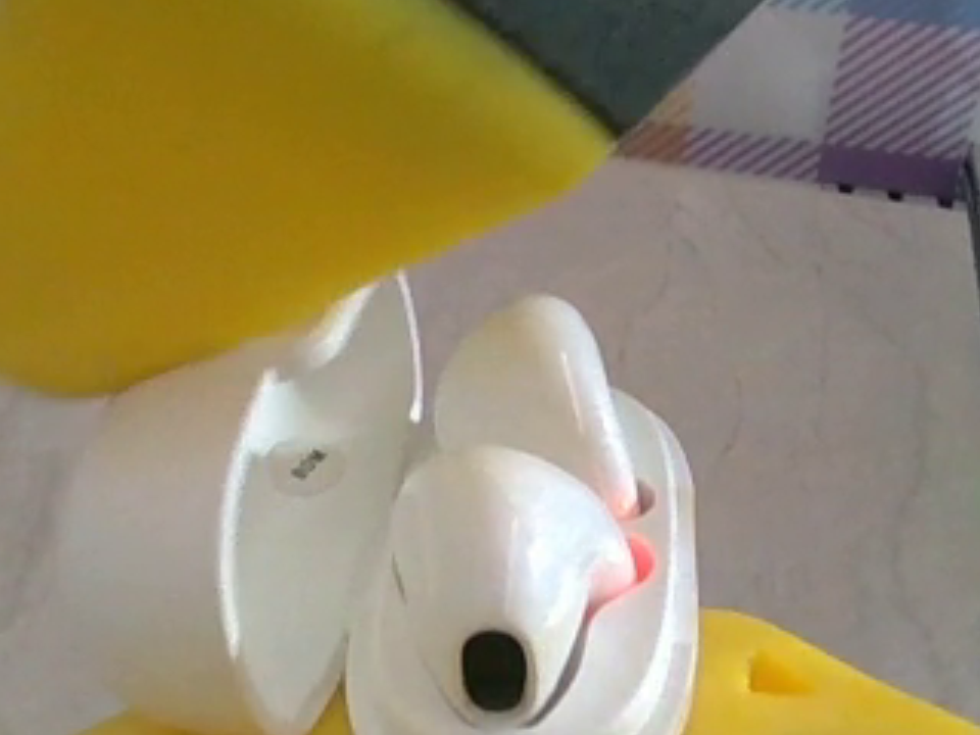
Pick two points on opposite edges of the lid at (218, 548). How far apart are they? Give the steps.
Physical span ~ 2.2 cm
Edge pixels: (171, 721), (276, 337)
Span in pixels = sqrt((276 - 171)**2 + (721 - 337)**2) = 398 px
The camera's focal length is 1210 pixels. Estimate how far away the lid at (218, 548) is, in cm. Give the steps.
Distance = focal length * physical span / span in pixels = 1210 * 2.2 / 398 = 6.7 cm
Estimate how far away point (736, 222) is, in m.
0.68
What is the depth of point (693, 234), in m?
0.67
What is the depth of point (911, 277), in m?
0.64
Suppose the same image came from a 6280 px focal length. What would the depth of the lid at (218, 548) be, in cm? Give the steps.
Distance = focal length * physical span / span in pixels = 6280 * 2.2 / 398 = 34.7 cm
